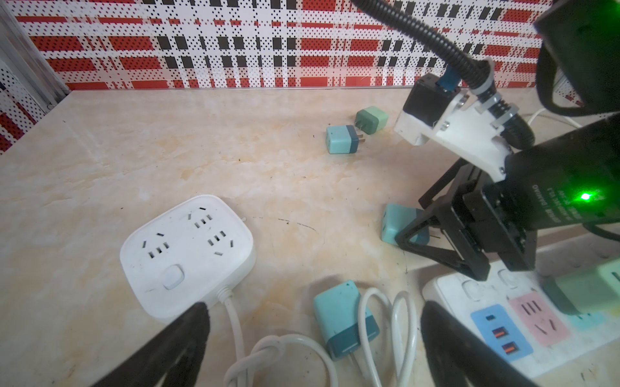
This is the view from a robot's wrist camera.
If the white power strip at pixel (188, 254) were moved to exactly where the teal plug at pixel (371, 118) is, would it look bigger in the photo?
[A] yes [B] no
[B] no
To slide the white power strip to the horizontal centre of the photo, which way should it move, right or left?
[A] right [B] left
[A] right
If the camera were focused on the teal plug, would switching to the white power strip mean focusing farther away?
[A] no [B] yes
[A] no
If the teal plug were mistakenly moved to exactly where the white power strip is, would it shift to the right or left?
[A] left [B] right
[A] left
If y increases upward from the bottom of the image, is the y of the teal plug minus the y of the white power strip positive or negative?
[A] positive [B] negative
[A] positive
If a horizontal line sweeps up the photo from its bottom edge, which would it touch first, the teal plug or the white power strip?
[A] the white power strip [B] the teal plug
[A] the white power strip
